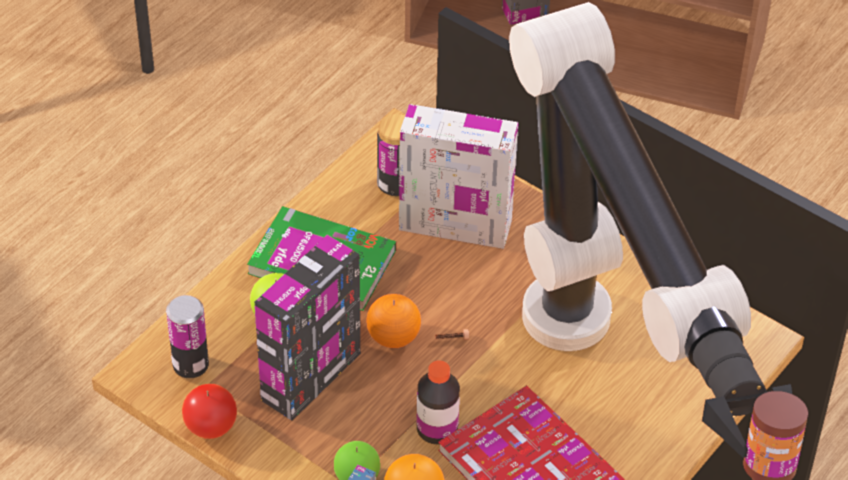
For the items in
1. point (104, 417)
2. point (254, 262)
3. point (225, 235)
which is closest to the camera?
point (254, 262)

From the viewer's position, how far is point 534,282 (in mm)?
3235

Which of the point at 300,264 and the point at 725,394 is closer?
the point at 725,394

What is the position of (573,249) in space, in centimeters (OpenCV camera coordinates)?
(21.2, 1.3, 306.0)

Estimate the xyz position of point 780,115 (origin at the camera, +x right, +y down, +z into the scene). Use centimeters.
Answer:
(77.3, -27.0, 469.1)

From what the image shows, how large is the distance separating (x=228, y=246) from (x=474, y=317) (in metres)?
1.281

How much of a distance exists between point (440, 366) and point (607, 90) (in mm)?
450

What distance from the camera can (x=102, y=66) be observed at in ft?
15.623

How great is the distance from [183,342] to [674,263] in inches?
28.41

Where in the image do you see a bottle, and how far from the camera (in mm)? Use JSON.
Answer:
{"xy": [437, 403], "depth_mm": 3006}

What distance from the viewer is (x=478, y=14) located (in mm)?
4873

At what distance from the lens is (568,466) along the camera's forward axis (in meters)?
3.030

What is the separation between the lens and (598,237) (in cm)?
307.2

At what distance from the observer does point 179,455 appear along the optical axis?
13.350 ft

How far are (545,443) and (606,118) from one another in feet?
1.609

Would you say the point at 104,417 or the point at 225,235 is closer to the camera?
the point at 104,417

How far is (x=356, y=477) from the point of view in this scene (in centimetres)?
292.9

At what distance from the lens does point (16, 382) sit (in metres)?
4.178
